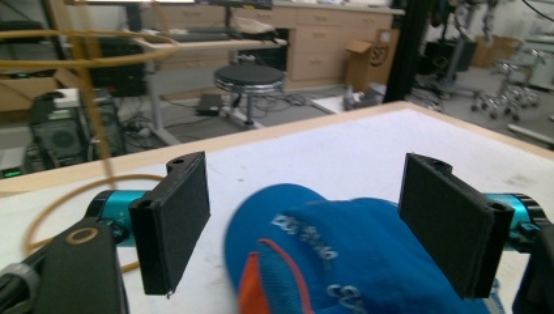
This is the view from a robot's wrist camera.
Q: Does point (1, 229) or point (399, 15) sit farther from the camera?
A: I'd go with point (399, 15).
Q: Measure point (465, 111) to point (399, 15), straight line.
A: Looks like 1.40 m.
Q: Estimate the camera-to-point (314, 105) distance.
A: I'd estimate 2.60 m.
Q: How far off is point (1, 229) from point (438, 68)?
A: About 4.05 m apart.
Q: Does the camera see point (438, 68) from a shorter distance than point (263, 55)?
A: No
